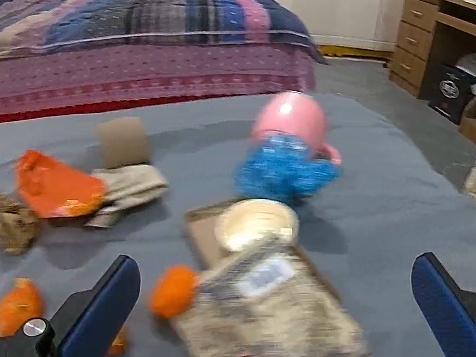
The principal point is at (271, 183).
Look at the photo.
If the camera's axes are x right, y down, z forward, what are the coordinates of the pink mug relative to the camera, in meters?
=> (0.017, -0.055, 0.346)
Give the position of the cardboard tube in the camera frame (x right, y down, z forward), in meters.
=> (-0.160, -0.027, 0.328)
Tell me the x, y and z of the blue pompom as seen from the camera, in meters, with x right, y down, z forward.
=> (0.004, 0.005, 0.286)
